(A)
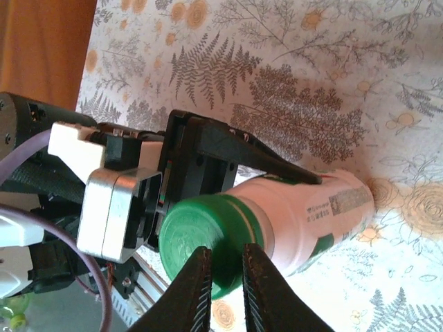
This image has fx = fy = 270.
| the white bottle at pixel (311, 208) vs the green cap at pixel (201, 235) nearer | The green cap |
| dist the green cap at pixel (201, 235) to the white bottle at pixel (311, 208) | 0.068 m |
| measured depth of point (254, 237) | 0.102 m |
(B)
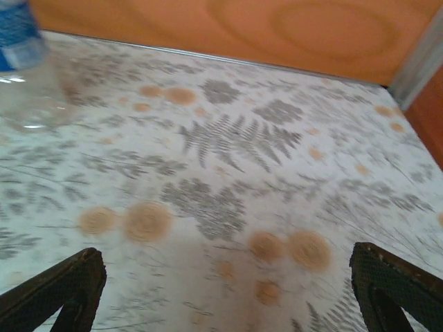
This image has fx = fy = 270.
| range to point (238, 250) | 0.230 m |
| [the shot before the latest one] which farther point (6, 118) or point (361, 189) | Point (361, 189) |
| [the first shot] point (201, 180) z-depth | 0.188 m |
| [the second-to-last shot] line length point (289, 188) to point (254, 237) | 0.049 m |
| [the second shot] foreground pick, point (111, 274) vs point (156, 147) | Point (111, 274) |
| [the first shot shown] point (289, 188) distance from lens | 0.142 m |
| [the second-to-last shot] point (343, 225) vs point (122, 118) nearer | Point (343, 225) |
